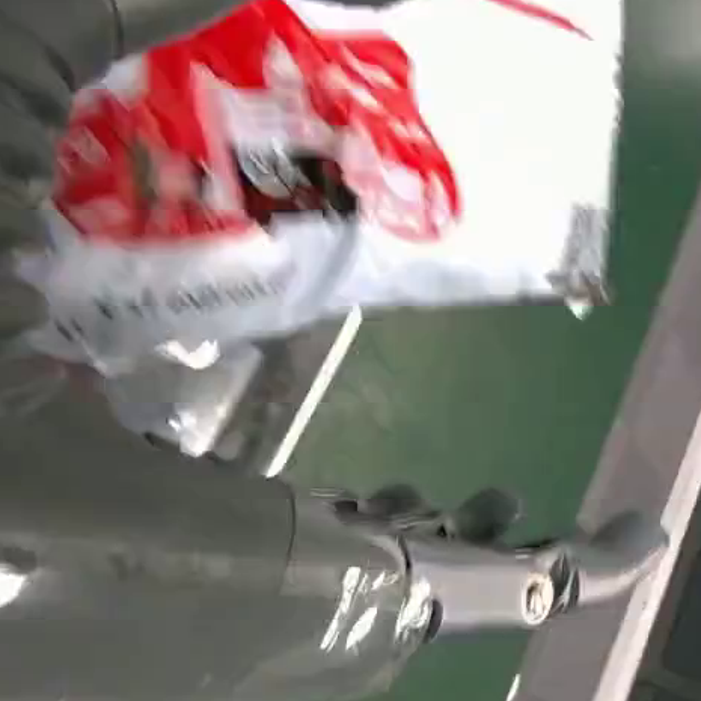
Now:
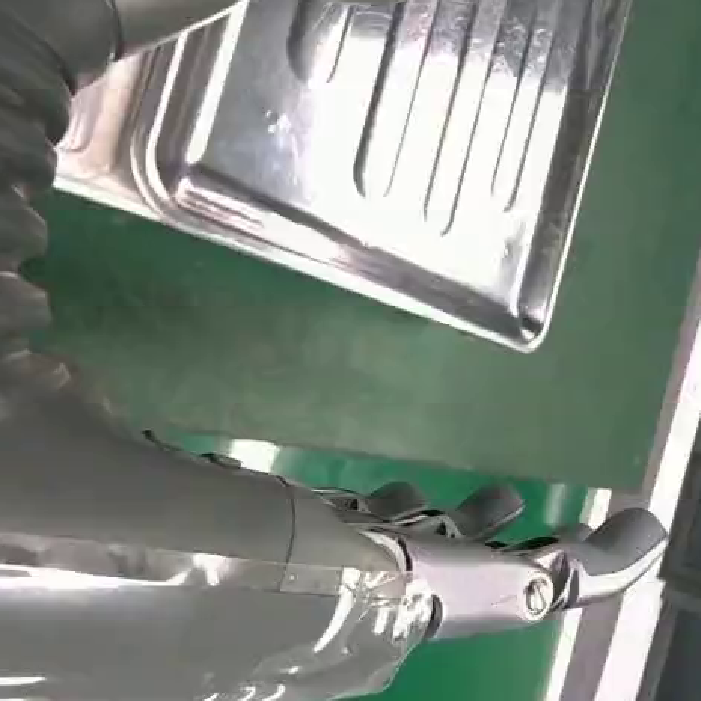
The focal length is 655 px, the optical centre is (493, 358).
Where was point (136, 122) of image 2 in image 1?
out of view
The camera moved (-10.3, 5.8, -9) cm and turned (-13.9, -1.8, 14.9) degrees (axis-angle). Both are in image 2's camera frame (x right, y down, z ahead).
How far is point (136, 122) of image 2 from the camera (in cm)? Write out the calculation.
Match in image 1: out of view, so can't triangulate
Estimated depth ~ 19.1 cm
